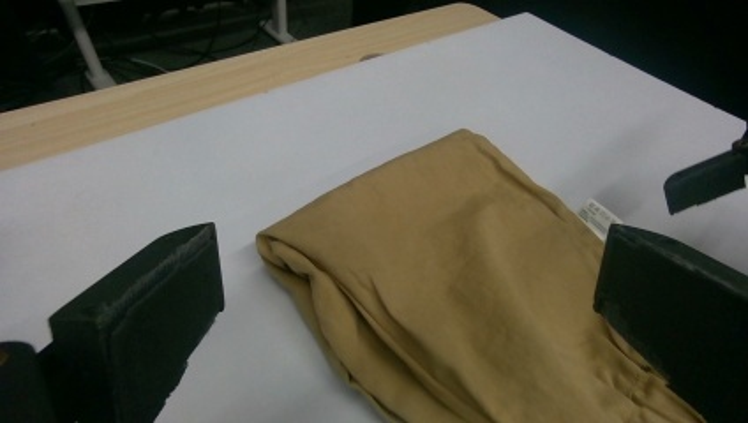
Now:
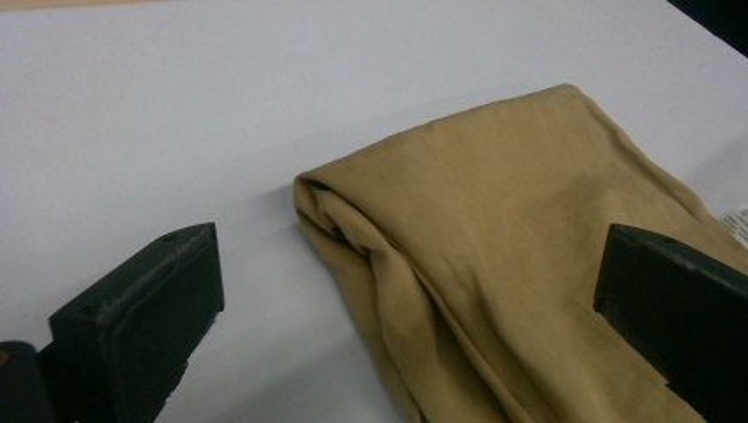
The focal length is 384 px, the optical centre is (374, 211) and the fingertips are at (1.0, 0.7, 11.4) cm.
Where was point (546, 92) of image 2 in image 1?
[442, 140]
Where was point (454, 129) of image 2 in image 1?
[369, 182]
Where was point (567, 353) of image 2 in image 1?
[447, 323]
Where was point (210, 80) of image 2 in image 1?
[196, 175]
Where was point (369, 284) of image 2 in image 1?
[309, 297]
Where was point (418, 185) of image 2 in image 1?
[338, 227]
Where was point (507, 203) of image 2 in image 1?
[411, 227]
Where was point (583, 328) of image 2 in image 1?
[460, 306]
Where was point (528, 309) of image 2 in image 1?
[421, 298]
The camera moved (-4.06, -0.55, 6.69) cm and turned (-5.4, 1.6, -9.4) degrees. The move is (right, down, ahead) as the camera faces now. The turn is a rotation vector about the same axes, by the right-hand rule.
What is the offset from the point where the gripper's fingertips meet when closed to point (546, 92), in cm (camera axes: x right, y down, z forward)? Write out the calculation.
Match in image 1: (442, 140)
Lens distortion: small
With the camera's turn undone = (442, 140) rotated by (5.4, -1.6, 9.4) degrees = (446, 114)
Shift in x = 446 − 546 = -100 px
Pixels from centre = 446 − 374 = 72 px
Depth = (focal length × move right − pixels from centre × move ahead) / shift = (384 × (-4.06) − 72 × 6.69) / (-100) = (-1559.04 − 481.68) / (-100) = -2040.72 / (-100) = 20.4 cm
Right of the camera = (x − centre x) × depth / focal length = (546 − 374) × 20.4 / 384 = 9.1 cm
Down from the camera = (y − centre y) × depth / focal length = (92 − 211) × 20.4 / 384 = -6.3 cm
Offset = (right, down, depth) − fingertips = (9.1, -6.3, 20.4) − (1.0, 0.7, 11.4) = (8.1, -7.0, 9.0) cm
Between the fingers? no
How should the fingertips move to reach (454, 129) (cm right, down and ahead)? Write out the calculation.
Match in image 1: (369, 182)
Lens distortion: small
With the camera's turn undone = (369, 182) rotated by (5.4, -1.6, 9.4) degrees = (366, 144)
Shift in x = 366 − 454 = -88 px
Pixels from centre = 366 − 374 = -8 px
Depth = (focal length × move right − pixels from centre × move ahead) / shift = (384 × (-4.06) − (-8) × 6.69) / (-88) = (-1559.04 − (-53.52)) / (-88) = -1505.52 / (-88) = 17.1 cm
Right of the camera = (x − centre x) × depth / focal length = (454 − 374) × 17.1 / 384 = 3.6 cm
Down from the camera = (y − centre y) × depth / focal length = (129 − 211) × 17.1 / 384 = -3.7 cm
Offset = (right, down, depth) − fingertips = (3.6, -3.7, 17.1) − (1.0, 0.7, 11.4) = (2.6, -4.4, 5.7) cm
Between the fingers? no
